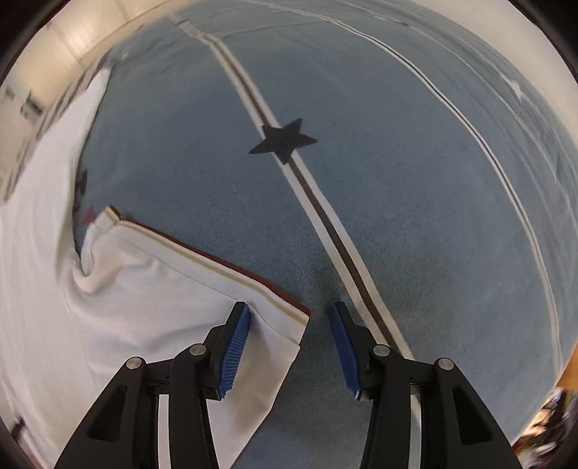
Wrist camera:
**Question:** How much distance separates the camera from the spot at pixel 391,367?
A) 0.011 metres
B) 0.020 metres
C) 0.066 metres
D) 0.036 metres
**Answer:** C

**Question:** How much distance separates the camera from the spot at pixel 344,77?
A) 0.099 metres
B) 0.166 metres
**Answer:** B

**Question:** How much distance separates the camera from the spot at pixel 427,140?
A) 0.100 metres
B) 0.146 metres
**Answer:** B

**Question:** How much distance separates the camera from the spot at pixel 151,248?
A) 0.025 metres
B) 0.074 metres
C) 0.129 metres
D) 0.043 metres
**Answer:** C

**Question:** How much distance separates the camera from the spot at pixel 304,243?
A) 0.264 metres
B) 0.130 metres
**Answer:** B

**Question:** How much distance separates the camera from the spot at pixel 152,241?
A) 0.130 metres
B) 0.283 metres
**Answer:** A

